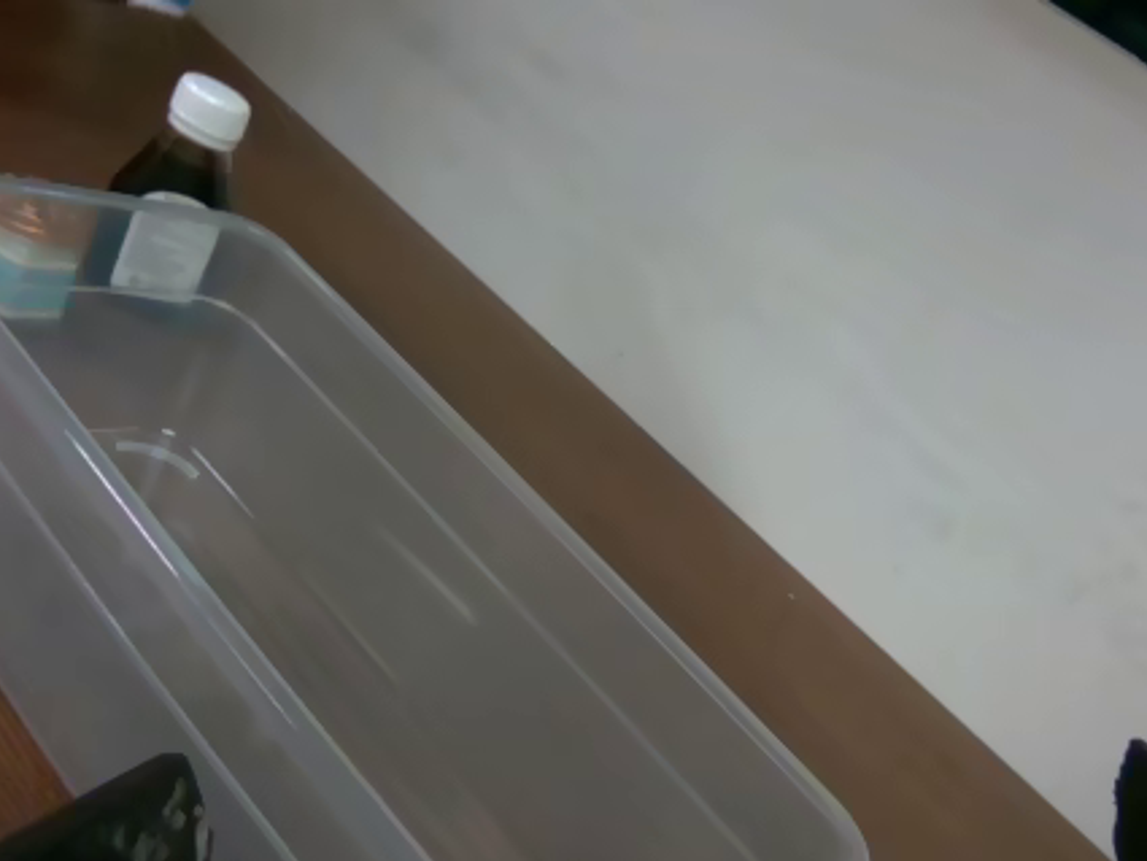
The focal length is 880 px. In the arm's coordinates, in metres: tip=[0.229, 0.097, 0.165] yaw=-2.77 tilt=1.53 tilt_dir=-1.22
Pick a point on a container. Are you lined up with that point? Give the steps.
Container: at (263, 581)
Where the gripper would land if it went straight down: below the picture
Error right in the picture ≈ -0.058 m
Error up in the picture ≈ 0.210 m
Picture right, in the arm's axes = (cos(yaw), sin(yaw)) = (cos(-2.77), sin(-2.77)) = (-0.932, -0.363)
Picture up, in the arm's axes = (-sin(yaw), cos(yaw)) = (0.363, -0.932)
Move = error right × picture right + error up × picture up = -0.058 × (-0.932, -0.363) + 0.210 × (0.363, -0.932) = (0.130, -0.175) m
New position = tip + move = (0.229, 0.097) + (0.130, -0.175) = (0.359, -0.078) m
Length of the move = √(0.130² + (-0.175)²) = 0.218 m
Lined up (within 0.02 m)? 0.218 ≥ 0.02, so no
